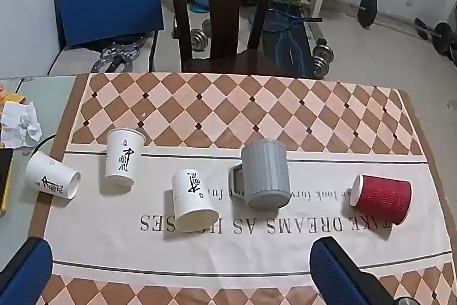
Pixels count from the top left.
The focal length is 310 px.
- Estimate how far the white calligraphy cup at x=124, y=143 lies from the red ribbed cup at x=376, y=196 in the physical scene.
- 47 cm.
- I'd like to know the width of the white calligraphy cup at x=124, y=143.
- 6 cm.
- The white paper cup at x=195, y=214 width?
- 6 cm.
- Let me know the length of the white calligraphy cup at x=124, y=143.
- 10 cm.
